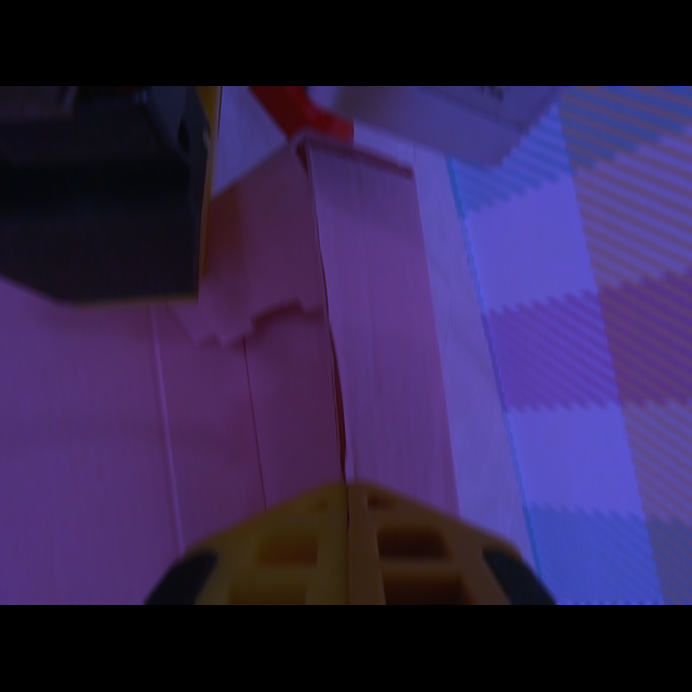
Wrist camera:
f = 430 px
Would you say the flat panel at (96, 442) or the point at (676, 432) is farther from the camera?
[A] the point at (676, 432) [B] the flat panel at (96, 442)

[A]

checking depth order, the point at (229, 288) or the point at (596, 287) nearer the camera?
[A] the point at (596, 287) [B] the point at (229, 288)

[B]

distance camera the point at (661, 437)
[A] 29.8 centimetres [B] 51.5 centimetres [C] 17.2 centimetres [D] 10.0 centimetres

[A]

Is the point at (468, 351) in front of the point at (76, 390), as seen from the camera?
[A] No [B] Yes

[A]

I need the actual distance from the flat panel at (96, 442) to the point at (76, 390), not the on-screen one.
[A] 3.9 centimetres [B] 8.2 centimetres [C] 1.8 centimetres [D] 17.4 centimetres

[C]

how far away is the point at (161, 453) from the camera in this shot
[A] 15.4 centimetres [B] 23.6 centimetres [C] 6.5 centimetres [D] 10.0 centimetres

[A]

